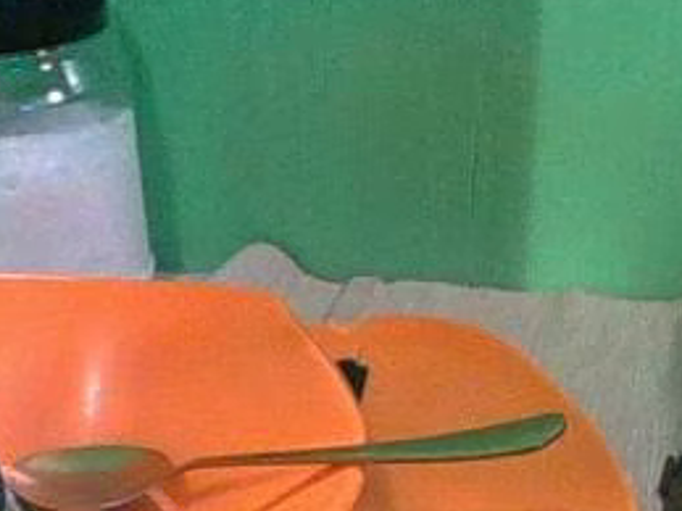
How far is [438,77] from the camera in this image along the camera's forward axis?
0.473 m

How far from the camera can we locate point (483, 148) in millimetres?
479

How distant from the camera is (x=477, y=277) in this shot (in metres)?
0.500

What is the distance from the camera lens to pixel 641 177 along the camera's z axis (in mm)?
467

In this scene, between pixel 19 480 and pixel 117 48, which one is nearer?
pixel 19 480

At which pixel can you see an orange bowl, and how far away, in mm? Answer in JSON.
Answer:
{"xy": [27, 399], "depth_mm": 353}

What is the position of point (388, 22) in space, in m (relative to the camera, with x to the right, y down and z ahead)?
(0.019, -0.097, 0.470)

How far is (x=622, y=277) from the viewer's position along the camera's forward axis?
0.485 metres

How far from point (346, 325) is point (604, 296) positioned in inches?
4.89

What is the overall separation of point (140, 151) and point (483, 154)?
0.161m

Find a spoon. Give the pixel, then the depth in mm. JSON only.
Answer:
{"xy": [280, 459], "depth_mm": 291}

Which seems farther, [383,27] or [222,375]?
[383,27]

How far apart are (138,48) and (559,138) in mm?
192

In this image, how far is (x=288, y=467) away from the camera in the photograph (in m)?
0.296

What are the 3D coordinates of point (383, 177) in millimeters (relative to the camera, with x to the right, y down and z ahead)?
(18, -34, 495)

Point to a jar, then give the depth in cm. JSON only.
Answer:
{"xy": [17, 122], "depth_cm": 42.7}

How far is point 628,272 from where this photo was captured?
48.4 centimetres

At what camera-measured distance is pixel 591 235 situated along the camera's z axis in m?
0.482

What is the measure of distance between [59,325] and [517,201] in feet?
0.703

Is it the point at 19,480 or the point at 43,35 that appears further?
the point at 43,35
